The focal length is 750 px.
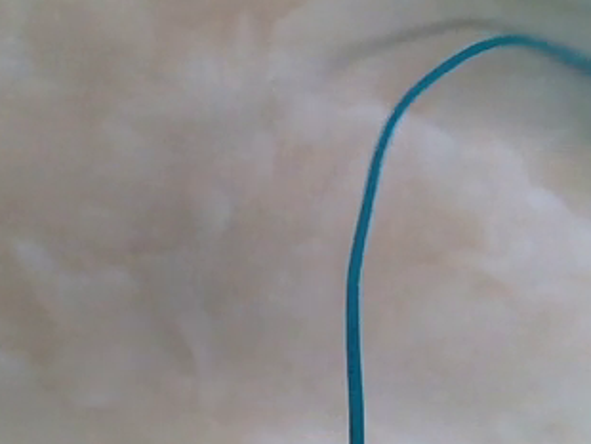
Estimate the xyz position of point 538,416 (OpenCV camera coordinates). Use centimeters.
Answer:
(4.8, 3.8, 14.4)

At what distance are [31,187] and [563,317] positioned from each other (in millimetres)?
104

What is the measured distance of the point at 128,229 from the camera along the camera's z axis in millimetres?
136

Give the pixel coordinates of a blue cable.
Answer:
(374, 168)

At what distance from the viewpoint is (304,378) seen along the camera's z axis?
13.7cm

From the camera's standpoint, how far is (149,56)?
5.52 inches

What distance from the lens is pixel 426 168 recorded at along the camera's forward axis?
14.6cm

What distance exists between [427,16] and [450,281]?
0.053m

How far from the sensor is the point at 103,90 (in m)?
0.138

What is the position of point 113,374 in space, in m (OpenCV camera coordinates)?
(-0.031, 0.027, 0.132)

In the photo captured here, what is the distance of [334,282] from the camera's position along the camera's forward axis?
141 mm

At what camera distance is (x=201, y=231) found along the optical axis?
0.138 m

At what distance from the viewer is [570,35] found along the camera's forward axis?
155 mm

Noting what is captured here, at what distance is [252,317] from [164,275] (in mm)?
17

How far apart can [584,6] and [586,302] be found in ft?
0.207
